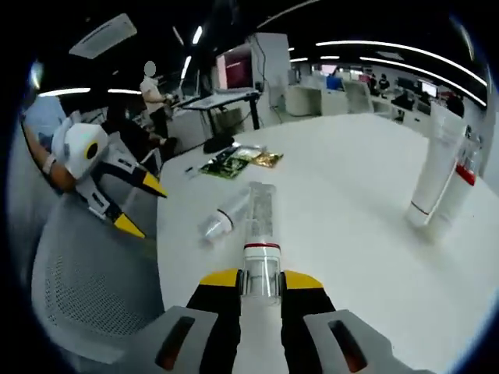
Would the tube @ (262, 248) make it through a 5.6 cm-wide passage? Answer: yes
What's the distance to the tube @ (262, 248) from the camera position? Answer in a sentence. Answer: The depth is 11.7 cm.
